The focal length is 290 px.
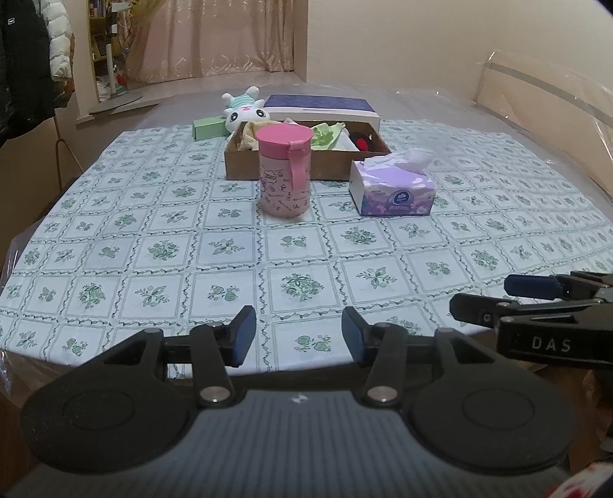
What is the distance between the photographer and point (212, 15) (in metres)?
1.614

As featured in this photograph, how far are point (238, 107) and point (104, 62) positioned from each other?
1.593 meters

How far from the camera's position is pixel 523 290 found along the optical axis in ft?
0.589

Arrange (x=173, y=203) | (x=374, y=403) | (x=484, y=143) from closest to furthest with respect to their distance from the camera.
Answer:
(x=374, y=403), (x=173, y=203), (x=484, y=143)

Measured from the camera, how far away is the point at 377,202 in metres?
0.459

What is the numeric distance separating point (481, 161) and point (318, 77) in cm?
110.5

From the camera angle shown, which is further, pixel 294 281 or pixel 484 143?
pixel 484 143

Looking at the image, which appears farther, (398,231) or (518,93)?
(518,93)

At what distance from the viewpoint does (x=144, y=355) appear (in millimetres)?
73

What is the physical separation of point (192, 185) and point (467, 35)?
1.931m

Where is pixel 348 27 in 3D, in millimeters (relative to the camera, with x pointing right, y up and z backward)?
(279, 1197, -1245)

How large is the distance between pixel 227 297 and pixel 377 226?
0.263 metres

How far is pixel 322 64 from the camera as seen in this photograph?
1.390 meters

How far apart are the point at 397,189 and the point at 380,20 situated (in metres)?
1.437

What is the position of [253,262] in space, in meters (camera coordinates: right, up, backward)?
(-0.062, -0.027, -0.393)

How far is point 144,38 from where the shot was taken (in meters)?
1.599

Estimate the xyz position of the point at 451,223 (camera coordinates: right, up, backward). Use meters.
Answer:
(0.278, 0.035, -0.465)

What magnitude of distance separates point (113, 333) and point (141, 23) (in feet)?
7.175

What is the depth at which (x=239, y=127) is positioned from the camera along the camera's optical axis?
64.6 centimetres

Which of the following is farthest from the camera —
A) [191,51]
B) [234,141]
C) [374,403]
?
[191,51]

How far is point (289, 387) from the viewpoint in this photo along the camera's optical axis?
0.273m

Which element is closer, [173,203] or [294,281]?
[294,281]

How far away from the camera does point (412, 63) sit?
4.571 feet
